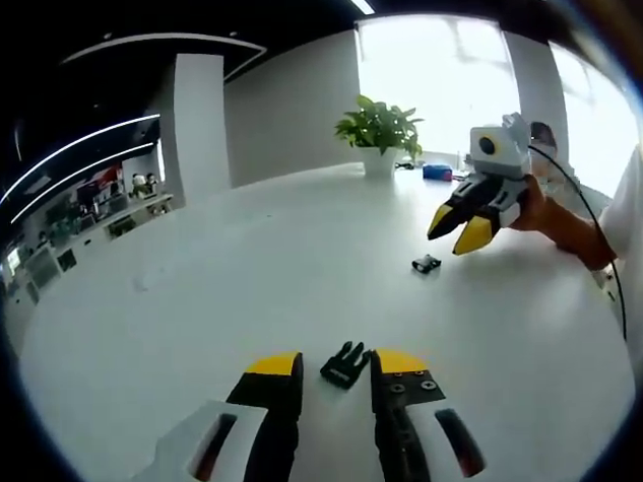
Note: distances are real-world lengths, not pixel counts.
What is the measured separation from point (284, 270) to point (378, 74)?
243.8 centimetres

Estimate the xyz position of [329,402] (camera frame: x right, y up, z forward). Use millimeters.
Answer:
(4, -87, 93)

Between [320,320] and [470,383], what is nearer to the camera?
[470,383]

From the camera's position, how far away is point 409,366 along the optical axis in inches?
3.11

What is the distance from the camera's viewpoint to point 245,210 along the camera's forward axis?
0.486 metres

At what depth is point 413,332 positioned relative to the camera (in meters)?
0.132

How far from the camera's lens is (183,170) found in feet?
6.244

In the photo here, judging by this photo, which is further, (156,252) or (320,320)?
(156,252)

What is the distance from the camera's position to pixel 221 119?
6.851 feet

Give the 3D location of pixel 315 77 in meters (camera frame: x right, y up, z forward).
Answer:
(-0.089, 1.862, 1.932)

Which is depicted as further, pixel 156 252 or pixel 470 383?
pixel 156 252

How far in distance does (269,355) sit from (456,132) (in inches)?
89.68

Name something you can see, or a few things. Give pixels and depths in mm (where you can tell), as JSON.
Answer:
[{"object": "white table", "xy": [198, 302], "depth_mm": 181}, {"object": "black cable", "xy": [600, 234]}, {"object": "potted plant", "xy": [378, 130], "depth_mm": 731}]

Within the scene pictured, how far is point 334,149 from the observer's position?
2.214m

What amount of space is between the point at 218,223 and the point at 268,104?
2.582 m

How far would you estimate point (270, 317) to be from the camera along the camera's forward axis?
0.161 m

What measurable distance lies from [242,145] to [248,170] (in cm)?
39.0

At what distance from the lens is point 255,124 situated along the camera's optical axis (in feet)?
8.136
